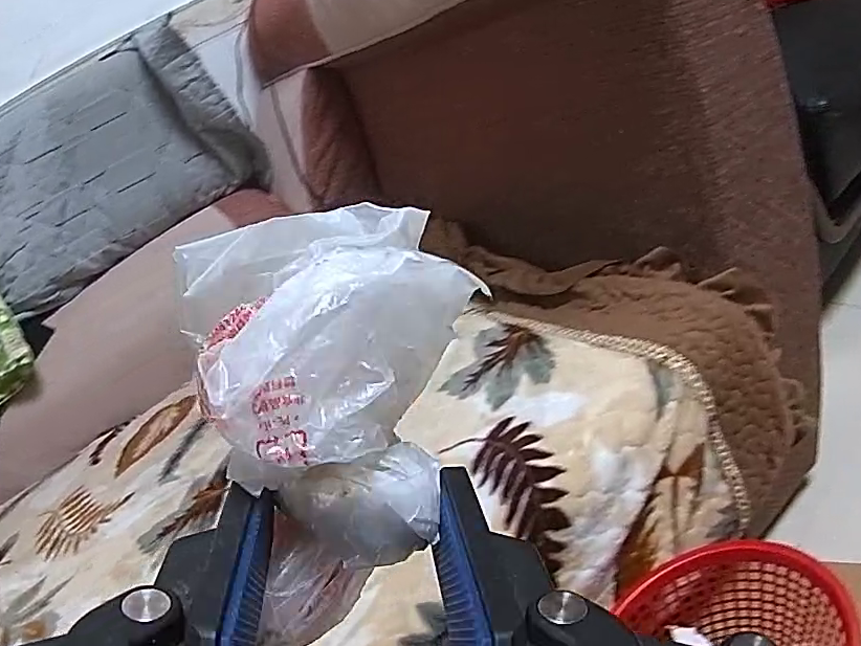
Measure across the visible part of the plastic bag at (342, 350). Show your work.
Actual size ≈ 6.6 cm
Opposite edges: (311, 214), (392, 563)
Size in pixels = sqrt((392 - 311)^2 + (563 - 214)^2) = 358 px
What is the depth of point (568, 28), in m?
0.556
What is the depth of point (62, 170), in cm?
105.8
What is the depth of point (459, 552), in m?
0.096
